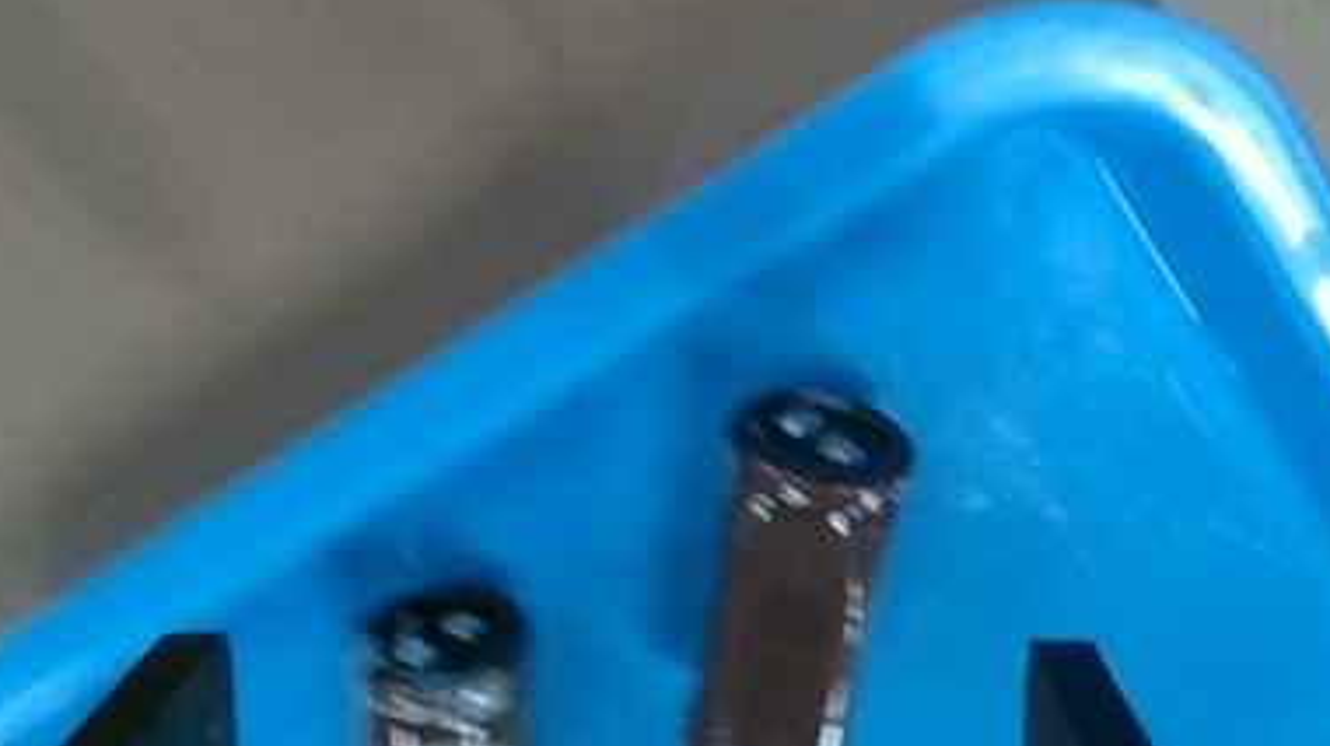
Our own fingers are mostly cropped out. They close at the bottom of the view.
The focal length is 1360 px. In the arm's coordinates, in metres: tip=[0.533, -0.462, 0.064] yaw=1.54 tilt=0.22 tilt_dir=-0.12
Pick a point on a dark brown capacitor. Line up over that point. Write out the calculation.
Dark brown capacitor: at (824, 464)
Spot straight below the gripper: (661, 444)
Gap right in the image ≈ 0.027 m
Gap up in the image ≈ 0.009 m
Image right, in the arm's axes = (cos(yaw), sin(yaw)) = (cos(1.54), sin(1.54)) = (0.031, 1.000)
Image up, in the arm's axes = (-sin(yaw), cos(yaw)) = (-1.000, 0.031)
Move = gap right · image right + gap up · image up = 0.027 · (0.031, 1.000) + 0.009 · (-1.000, 0.031) = (-0.008, 0.027) m
New position = tip + move = (0.533, -0.462) + (-0.008, 0.027) = (0.525, -0.435) m
Length of the move = √((-0.008)² + 0.027²) = 0.028 m
Already lined up (within 0.02 m)? 0.028 ≥ 0.02, so no
